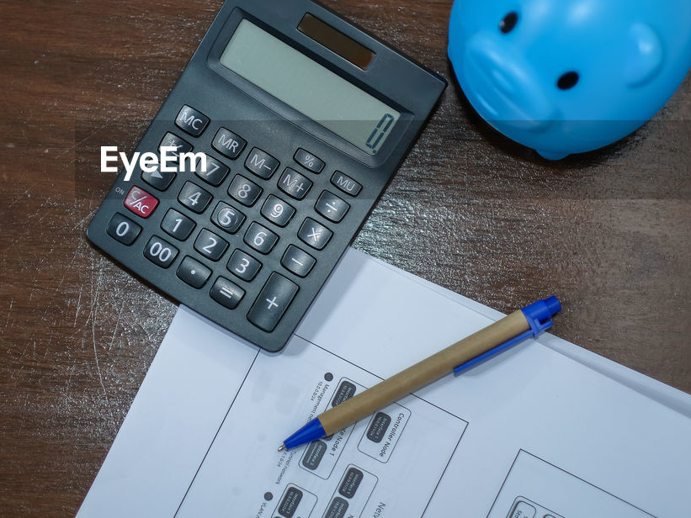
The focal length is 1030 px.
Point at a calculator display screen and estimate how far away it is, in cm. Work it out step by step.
Position in the image: (309, 88)
Edges: (231, 39), (389, 135)
Apparent size = √((389 - 231)² + (135 - 39)²) = 185 px
Physical size ≈ 8.3 cm
Depth = focal length × physical size / apparent size = 1030 × 8.3 / 185 = 46.2 cm
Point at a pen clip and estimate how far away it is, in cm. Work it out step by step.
Position in the image: (535, 329)
Edges: (454, 375), (558, 303)
Apparent size = √((558 - 454)² + (375 - 303)²) = 126 px
Physical size ≈ 5.4 cm
Depth = focal length × physical size / apparent size = 1030 × 5.4 / 126 = 44.1 cm
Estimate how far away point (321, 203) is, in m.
0.456
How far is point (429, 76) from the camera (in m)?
0.455
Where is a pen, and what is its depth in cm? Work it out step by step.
Position in the image: (431, 369)
Edges: (278, 449), (560, 305)
Apparent size = √((560 - 278)² + (449 - 305)²) = 317 px
Physical size ≈ 13.6 cm
Depth = focal length × physical size / apparent size = 1030 × 13.6 / 317 = 44.2 cm
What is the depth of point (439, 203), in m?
0.464
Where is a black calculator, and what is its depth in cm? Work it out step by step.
Position in the image: (264, 160)
Edges: (181, 302), (348, 23)
Apparent size = √((348 - 181)² + (302 - 23)²) = 325 px
Physical size ≈ 14.5 cm
Depth = focal length × physical size / apparent size = 1030 × 14.5 / 325 = 46.0 cm
